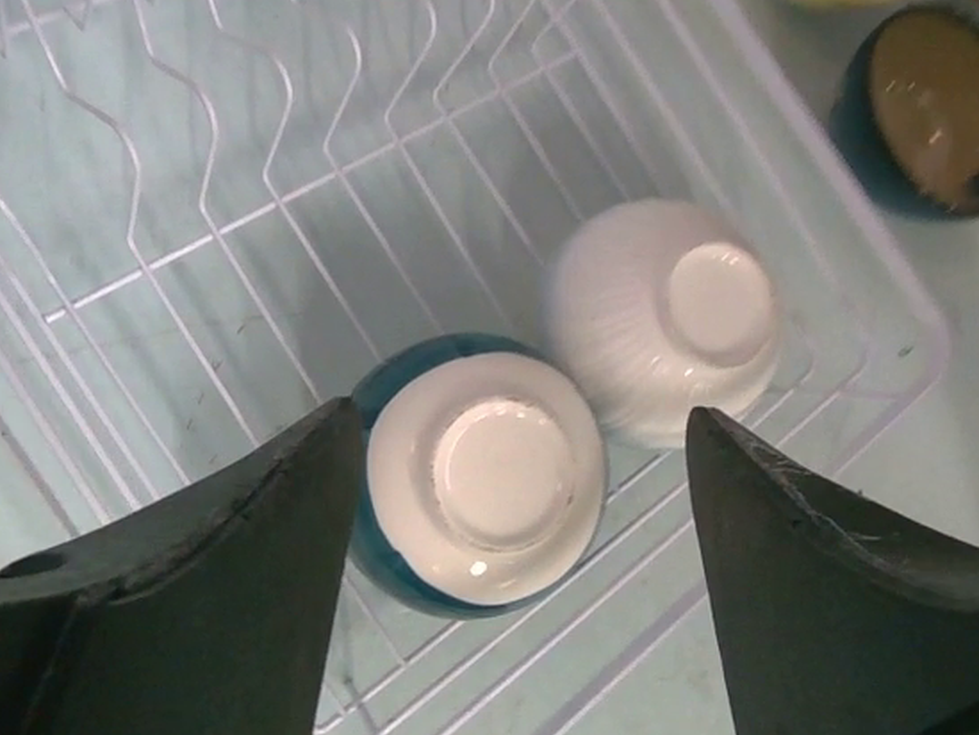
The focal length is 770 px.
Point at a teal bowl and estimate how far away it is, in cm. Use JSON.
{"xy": [478, 473], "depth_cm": 27.0}
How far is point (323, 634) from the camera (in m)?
0.12
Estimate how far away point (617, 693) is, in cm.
36.4
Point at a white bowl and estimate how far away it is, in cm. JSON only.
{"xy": [667, 316], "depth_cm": 30.7}
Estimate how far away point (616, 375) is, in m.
0.32
